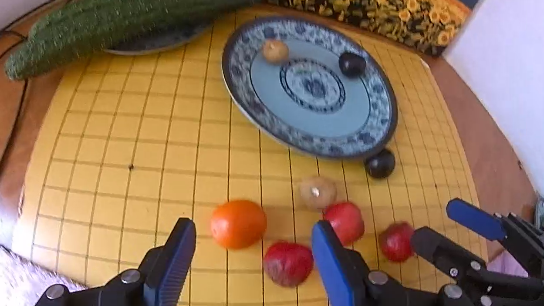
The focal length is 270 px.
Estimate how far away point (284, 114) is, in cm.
21.7
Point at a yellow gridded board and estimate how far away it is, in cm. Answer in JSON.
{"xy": [143, 142], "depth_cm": 18.7}
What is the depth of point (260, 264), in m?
0.166
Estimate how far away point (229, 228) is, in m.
0.147
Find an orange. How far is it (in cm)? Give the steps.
Pixel: (237, 223)
Endpoints: (211, 224), (266, 224)
Size in pixels = 266 - 211 = 55 px
Physical size ≈ 3.3 cm
Distance = focal length × physical size / size in pixels = 270 × 3.3 / 55 = 16.2 cm
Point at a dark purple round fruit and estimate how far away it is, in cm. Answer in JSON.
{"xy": [351, 64], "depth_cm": 24.2}
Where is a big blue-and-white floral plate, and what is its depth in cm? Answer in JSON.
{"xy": [324, 113], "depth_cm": 23.0}
